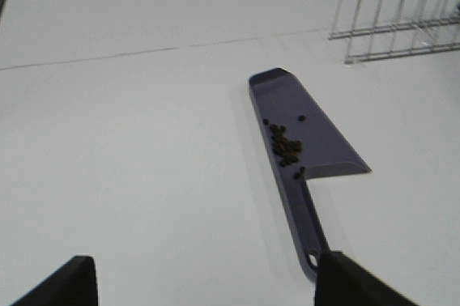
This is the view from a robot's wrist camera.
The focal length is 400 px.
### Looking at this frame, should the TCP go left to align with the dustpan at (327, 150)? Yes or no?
No.

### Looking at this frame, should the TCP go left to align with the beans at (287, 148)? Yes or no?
No.

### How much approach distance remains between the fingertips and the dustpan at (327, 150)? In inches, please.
Around 15.2 in to go.

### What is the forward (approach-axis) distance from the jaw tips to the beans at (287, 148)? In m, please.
Around 0.390 m to go.

